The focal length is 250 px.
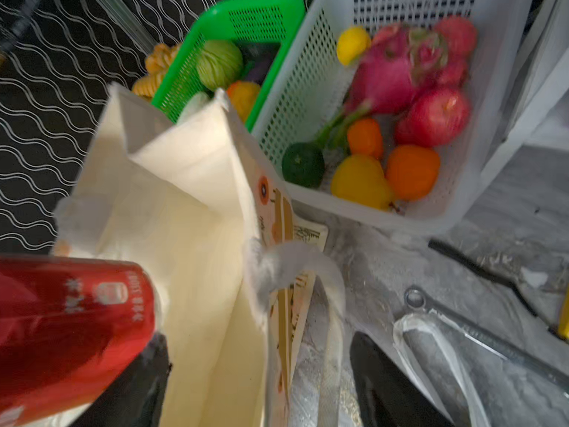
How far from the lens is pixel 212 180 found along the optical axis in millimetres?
182

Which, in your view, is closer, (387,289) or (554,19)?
(554,19)

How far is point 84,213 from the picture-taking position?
0.567 ft

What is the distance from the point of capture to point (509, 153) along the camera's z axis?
0.696 feet

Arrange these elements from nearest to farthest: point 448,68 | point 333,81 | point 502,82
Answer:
point 502,82 → point 448,68 → point 333,81

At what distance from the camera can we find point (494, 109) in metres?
0.261

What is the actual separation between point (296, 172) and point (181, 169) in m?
0.223

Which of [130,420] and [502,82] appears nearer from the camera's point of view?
[130,420]

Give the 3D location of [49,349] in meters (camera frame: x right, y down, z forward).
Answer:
(-0.094, 0.051, 0.091)

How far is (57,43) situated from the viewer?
499 mm

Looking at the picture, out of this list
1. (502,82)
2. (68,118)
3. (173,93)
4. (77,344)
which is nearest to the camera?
(77,344)

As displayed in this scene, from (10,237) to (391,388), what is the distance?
777 mm

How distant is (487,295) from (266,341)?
1.037ft

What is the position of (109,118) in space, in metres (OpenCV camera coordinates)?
(-0.131, -0.067, 0.171)

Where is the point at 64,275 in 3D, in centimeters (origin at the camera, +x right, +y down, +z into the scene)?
(-10.5, 2.8, 10.8)

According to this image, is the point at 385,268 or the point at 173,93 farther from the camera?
the point at 173,93

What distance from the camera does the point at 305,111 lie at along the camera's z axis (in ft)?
1.384

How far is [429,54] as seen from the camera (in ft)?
0.935

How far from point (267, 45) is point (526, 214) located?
481 millimetres

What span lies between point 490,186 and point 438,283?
0.439 feet

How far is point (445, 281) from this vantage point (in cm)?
32.3

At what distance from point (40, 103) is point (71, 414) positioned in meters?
0.641

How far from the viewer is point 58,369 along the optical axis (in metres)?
0.093
